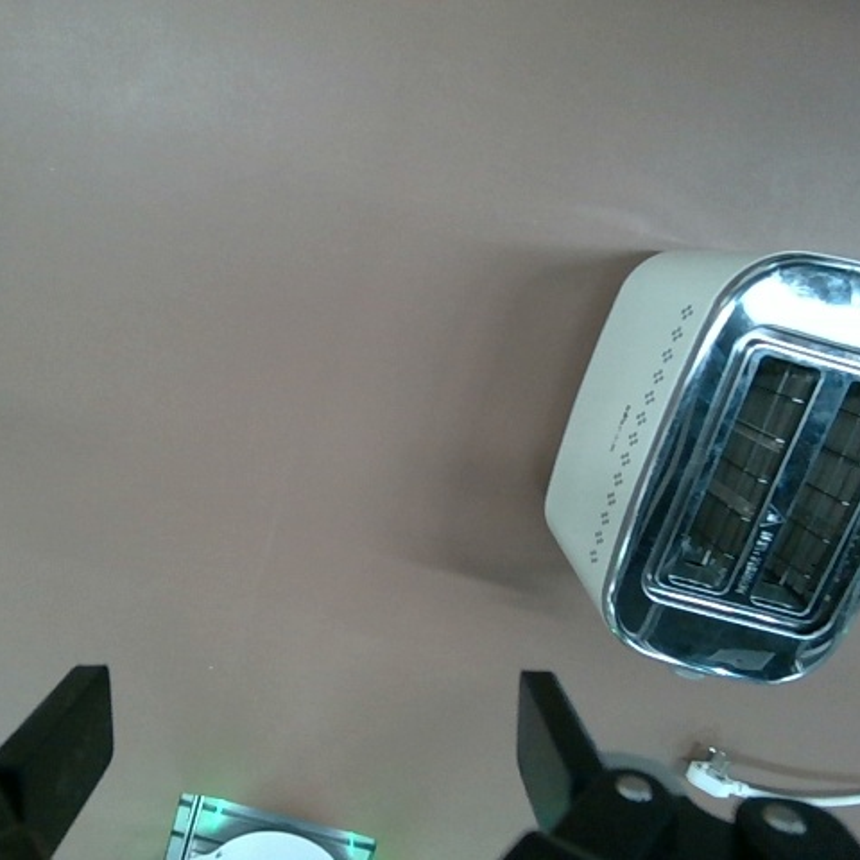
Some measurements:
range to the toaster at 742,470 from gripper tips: 345 mm
